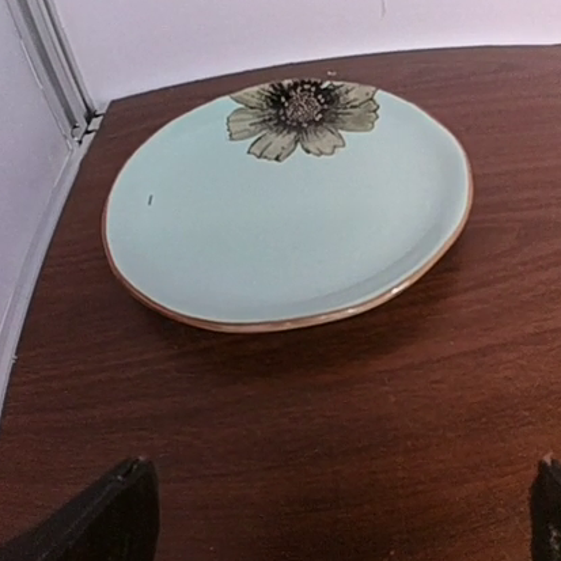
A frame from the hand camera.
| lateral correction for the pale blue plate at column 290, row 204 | left 2.7 centimetres |
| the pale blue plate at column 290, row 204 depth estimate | 24.2 centimetres |
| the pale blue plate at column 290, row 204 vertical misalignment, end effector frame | up 1.2 centimetres |
